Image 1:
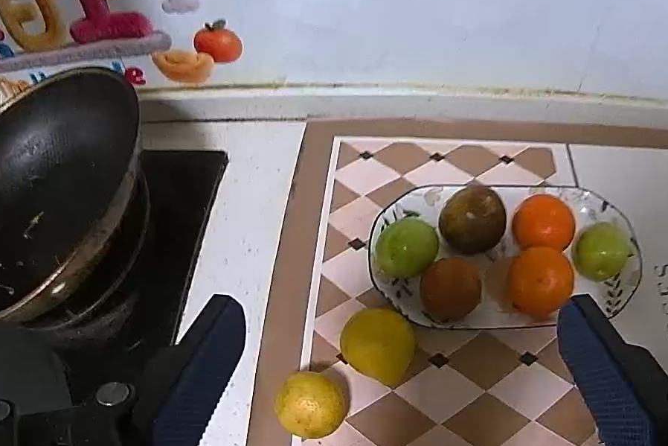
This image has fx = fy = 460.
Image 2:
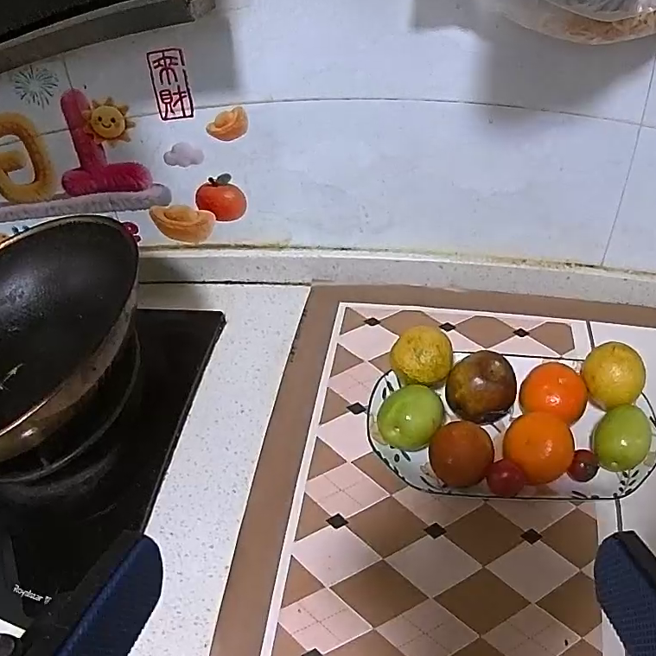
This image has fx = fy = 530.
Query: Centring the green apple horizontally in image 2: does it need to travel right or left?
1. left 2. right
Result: 1
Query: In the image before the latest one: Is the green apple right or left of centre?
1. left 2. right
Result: 2
